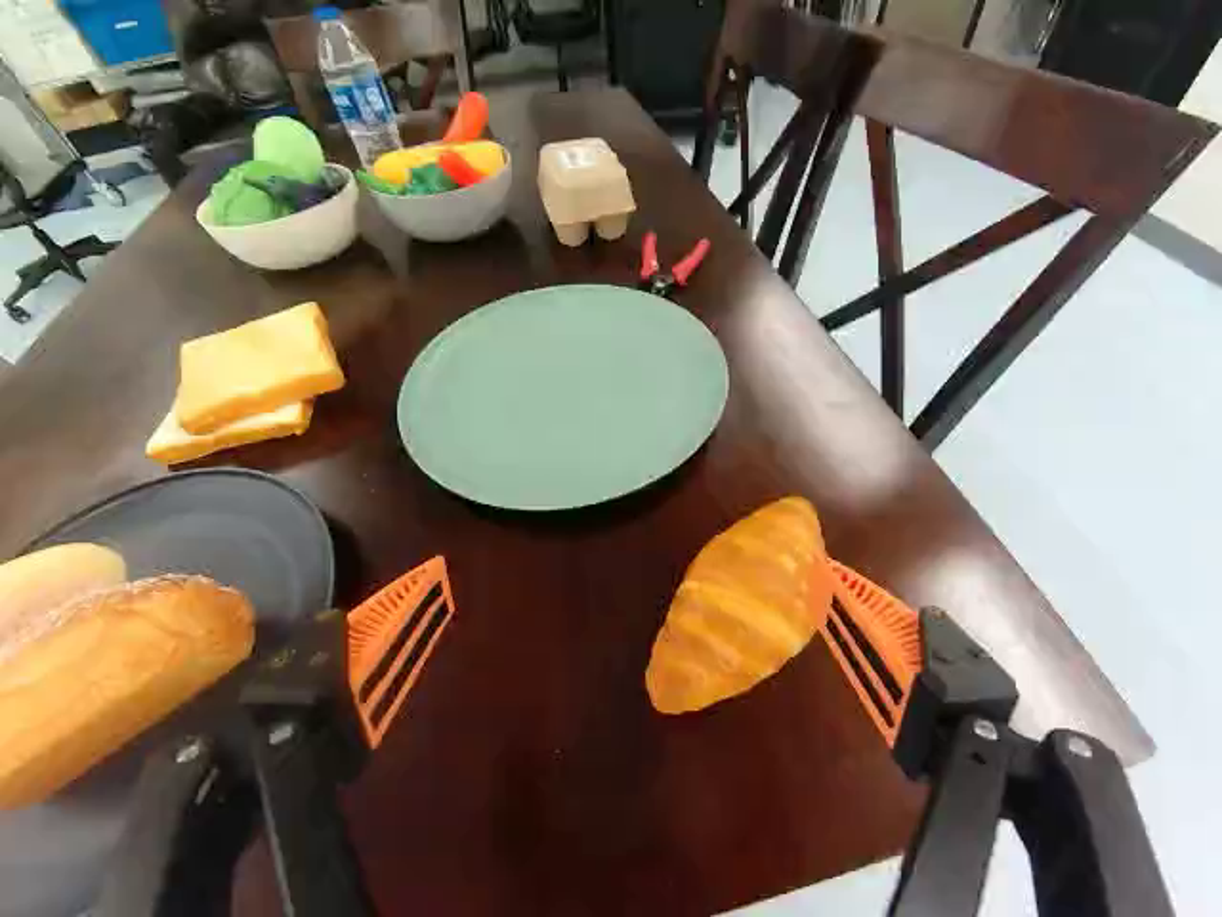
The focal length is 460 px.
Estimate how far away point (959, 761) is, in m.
0.099
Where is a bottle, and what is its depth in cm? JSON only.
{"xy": [359, 92], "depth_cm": 51.1}
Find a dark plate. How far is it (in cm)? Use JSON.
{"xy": [230, 526], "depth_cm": 29.8}
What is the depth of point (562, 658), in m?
0.244
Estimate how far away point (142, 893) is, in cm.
7.4
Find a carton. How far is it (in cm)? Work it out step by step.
Pixel: (583, 186)
Endpoints: (540, 199), (628, 183)
Size in the image = sqrt((628 - 540)**2 + (199 - 183)**2) = 89 px
Physical size ~ 9.7 cm
Distance from the camera = focal length * physical size / size in the image = 460 * 9.7 / 89 = 50.1 cm
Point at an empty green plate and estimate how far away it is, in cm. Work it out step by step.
Pixel: (564, 404)
Endpoints: (400, 430), (726, 365)
Size in the image = sqrt((726 - 400)**2 + (430 - 365)**2) = 332 px
Physical size ~ 24.9 cm
Distance from the camera = focal length * physical size / size in the image = 460 * 24.9 / 332 = 34.5 cm
